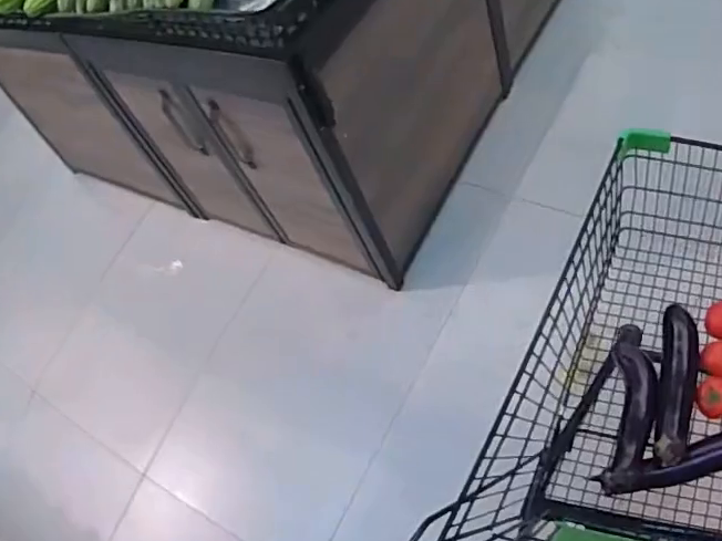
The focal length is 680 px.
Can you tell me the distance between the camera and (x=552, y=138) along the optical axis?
188.0 centimetres

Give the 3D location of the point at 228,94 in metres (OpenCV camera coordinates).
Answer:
(-0.284, -0.365, 1.382)

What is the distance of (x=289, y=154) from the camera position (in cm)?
145.7

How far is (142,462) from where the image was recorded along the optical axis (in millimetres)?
1764

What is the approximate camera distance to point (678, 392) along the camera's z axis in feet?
3.338

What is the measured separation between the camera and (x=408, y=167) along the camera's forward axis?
1.656m

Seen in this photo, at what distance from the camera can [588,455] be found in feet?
3.625

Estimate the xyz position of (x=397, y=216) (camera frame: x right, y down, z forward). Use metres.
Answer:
(0.089, -0.133, 1.673)

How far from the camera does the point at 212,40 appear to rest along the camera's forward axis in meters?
1.252

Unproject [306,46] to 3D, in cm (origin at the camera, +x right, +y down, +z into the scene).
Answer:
(-10.8, -40.8, 120.2)

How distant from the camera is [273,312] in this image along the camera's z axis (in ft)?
6.105

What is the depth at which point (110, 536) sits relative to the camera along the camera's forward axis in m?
1.704
